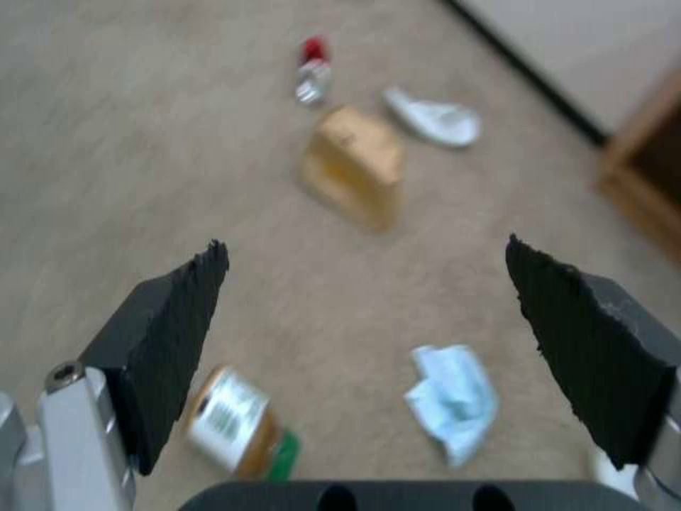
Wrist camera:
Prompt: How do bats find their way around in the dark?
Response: Many bats make high-pitched sounds and listen for the echoes that bounce back.

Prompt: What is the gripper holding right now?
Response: Nothing

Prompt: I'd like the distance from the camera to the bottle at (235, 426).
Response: 295 mm.

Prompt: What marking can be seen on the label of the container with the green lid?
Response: A barcode

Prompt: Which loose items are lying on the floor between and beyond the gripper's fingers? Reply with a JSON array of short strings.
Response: ["brown container with a white label and green lid", "crumpled light blue cloth or tissue", "tan and yellow block-shaped item", "white spoon-shaped item", "small item with a red top and a clear or silvery body"]

